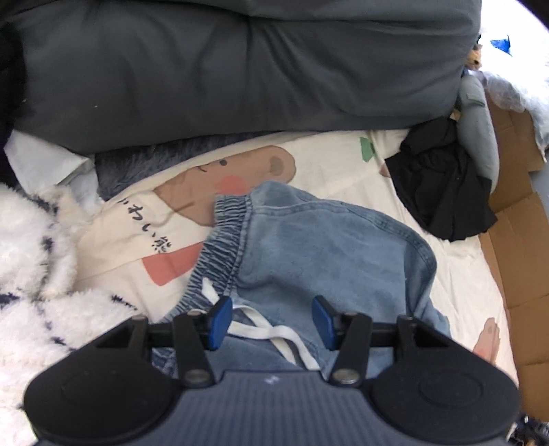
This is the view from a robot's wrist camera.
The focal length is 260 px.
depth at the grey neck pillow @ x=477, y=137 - 15 in.
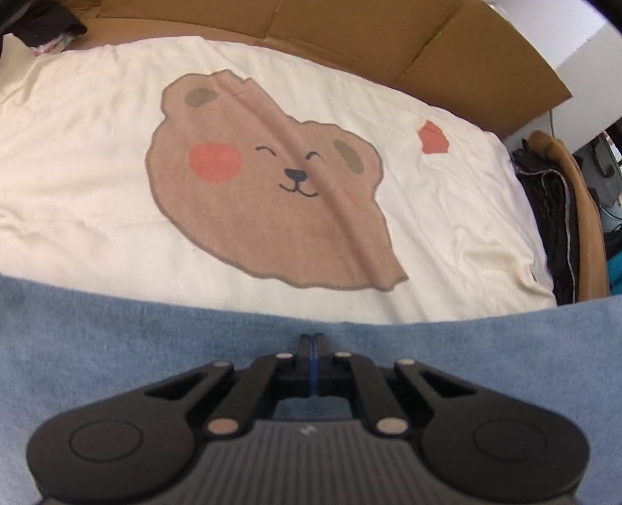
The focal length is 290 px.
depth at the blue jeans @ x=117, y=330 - 4 in.
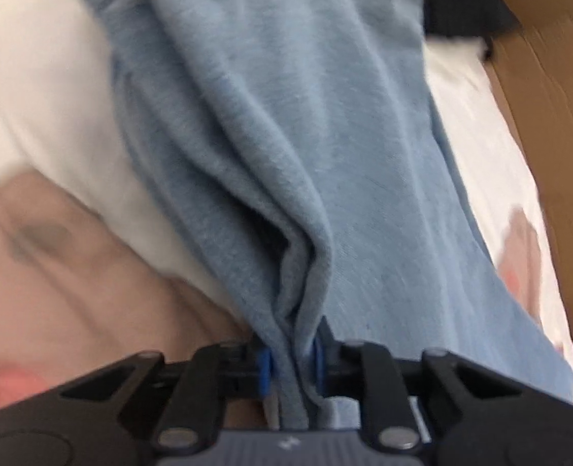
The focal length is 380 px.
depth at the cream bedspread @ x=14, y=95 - 5 in.
